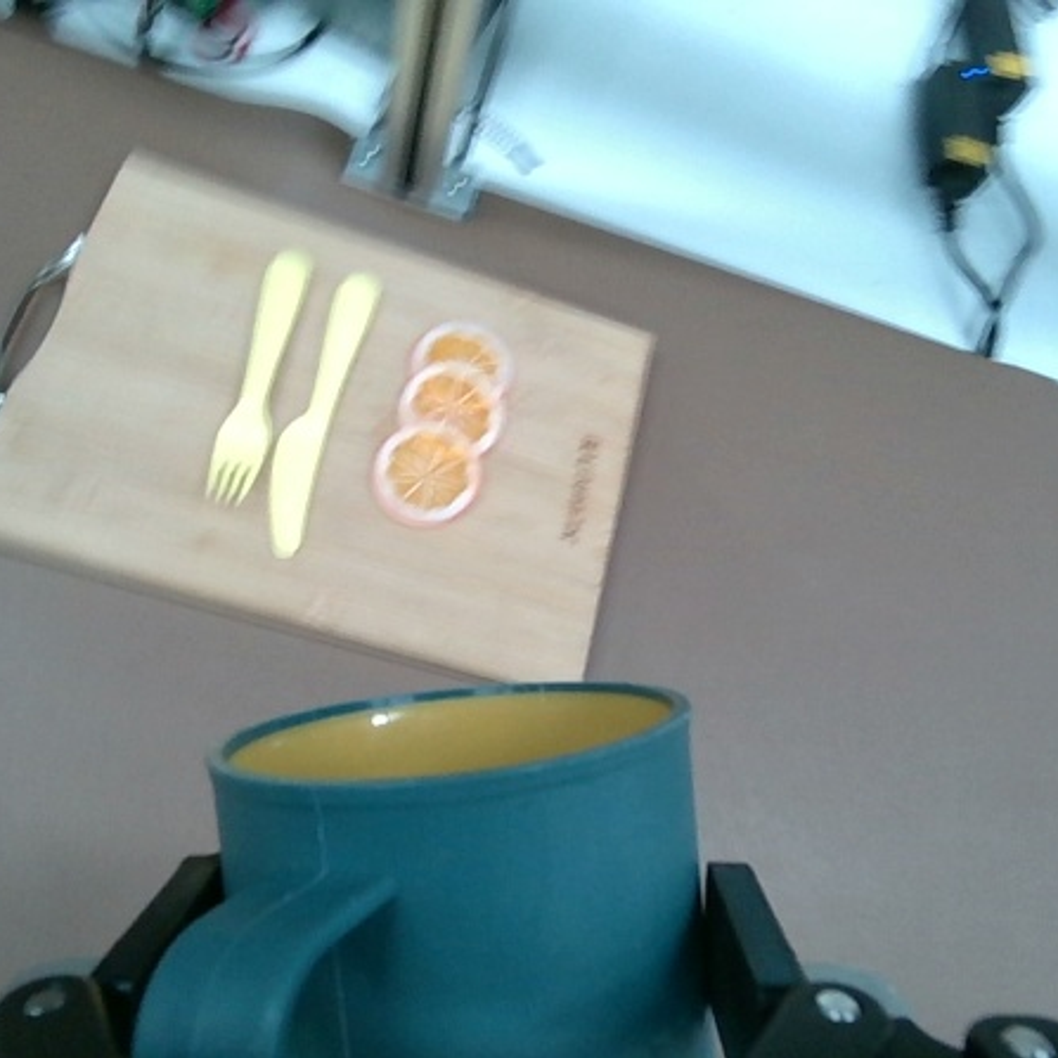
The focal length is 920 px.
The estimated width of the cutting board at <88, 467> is 12.8 inches.
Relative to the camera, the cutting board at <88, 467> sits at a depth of 18.4 inches.
